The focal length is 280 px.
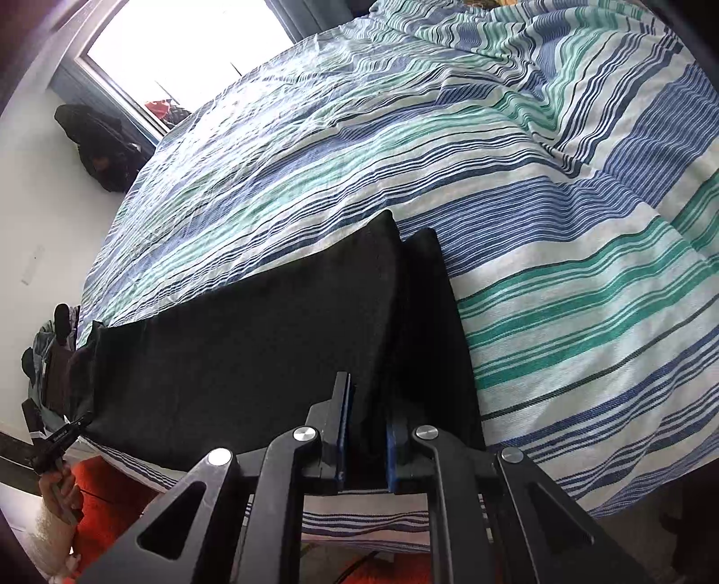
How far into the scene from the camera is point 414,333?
13.1 cm

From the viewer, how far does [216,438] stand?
0.162 m

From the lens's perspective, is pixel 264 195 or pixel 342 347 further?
pixel 264 195

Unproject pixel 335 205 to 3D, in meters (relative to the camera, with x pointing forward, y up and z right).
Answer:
(0.224, 0.086, -0.024)

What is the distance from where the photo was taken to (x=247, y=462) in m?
0.066

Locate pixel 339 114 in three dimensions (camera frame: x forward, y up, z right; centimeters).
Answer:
(32.0, 27.1, -3.3)

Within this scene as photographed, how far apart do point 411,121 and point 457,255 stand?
18.7cm

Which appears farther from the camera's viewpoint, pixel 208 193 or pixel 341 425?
pixel 208 193

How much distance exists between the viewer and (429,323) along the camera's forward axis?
0.132m

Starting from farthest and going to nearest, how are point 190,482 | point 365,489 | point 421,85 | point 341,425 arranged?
point 421,85 → point 365,489 → point 341,425 → point 190,482

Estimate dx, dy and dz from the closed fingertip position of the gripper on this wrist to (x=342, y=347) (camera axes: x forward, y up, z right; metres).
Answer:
(0.020, 0.015, -0.013)

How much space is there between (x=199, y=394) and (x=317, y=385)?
0.389ft

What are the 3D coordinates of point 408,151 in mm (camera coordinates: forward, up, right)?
(214, 137, 40)

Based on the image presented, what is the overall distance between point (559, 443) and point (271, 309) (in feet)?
0.634

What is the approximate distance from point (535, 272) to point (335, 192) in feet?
0.593

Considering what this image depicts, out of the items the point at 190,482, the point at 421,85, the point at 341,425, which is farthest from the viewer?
the point at 421,85

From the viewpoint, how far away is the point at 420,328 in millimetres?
132

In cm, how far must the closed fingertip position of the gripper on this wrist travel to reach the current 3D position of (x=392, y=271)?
6.0

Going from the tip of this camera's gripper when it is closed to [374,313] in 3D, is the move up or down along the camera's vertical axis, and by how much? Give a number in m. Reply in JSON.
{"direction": "up", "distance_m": 0.033}

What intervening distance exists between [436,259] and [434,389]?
2.84 inches

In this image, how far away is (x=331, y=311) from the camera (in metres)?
0.166

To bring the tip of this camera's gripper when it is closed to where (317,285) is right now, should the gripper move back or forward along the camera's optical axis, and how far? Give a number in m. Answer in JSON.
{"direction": "forward", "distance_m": 0.053}

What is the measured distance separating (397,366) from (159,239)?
0.550 meters

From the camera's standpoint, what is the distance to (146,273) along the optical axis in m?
0.396

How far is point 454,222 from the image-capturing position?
6.46 inches

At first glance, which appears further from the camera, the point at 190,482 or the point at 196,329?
the point at 196,329

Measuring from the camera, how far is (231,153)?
44.8cm
